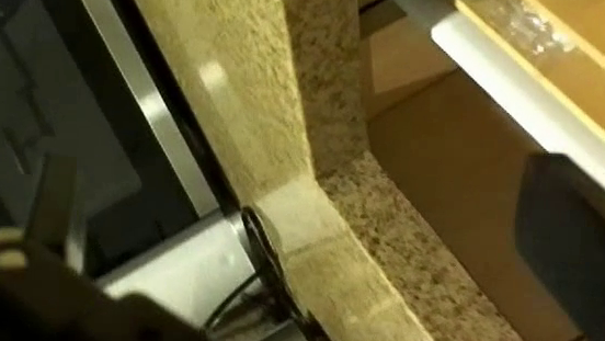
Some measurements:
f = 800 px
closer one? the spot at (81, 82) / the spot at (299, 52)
The spot at (299, 52).
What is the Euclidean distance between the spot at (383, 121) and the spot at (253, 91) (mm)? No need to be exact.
95 millimeters.
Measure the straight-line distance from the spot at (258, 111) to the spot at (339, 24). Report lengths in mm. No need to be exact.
139 millimeters.
